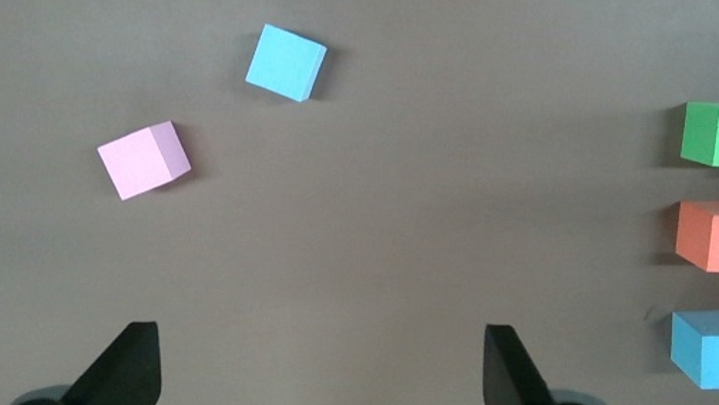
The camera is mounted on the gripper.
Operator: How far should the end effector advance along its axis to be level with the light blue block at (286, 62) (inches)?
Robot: 15.3 inches
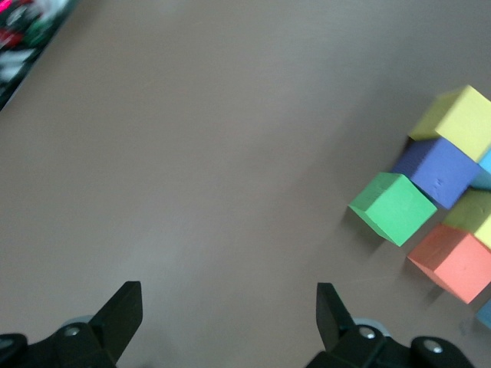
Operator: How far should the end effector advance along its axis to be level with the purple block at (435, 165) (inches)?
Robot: 7.2 inches
